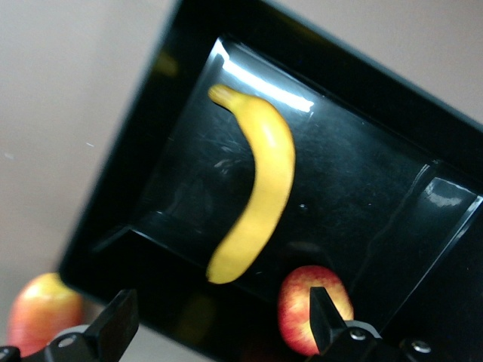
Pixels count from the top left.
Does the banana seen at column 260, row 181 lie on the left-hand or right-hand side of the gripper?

right

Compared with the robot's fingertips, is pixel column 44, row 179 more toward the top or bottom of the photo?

top

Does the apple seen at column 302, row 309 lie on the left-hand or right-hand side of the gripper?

right

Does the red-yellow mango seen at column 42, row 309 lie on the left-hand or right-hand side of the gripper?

left

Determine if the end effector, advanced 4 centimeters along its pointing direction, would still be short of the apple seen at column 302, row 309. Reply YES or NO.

YES

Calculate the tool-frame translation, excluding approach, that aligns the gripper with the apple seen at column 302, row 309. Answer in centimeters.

right: 6.1 centimeters, down: 5.5 centimeters

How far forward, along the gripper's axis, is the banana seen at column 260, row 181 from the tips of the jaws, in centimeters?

9.7 centimeters

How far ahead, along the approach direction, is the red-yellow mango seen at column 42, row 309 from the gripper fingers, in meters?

0.117 meters

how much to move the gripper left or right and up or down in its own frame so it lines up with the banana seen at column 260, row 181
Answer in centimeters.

right: 2.5 centimeters, up: 5.6 centimeters

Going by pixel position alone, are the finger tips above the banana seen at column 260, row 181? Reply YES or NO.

NO

